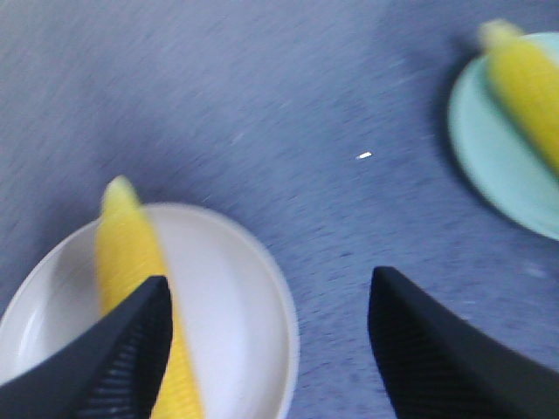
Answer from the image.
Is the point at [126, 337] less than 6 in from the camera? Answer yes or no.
yes
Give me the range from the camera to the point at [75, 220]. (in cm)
33.9 cm
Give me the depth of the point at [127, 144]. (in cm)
36.8 cm
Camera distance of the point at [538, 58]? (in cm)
33.3 cm
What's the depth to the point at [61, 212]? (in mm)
342 mm
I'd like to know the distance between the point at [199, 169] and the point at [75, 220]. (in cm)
10.4 cm
